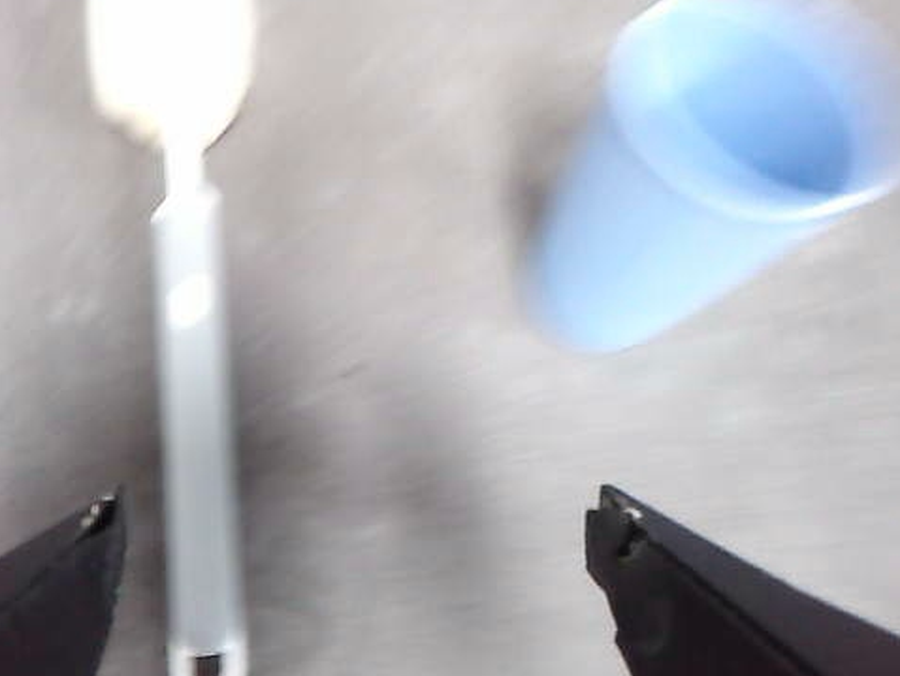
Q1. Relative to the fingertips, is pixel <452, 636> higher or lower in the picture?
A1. lower

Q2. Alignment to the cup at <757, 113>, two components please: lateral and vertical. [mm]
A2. right 129, up 45

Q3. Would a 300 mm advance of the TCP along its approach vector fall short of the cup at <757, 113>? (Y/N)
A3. N

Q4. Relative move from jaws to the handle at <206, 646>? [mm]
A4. left 45, down 98, forward 89

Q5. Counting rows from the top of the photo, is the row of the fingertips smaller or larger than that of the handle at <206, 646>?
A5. smaller

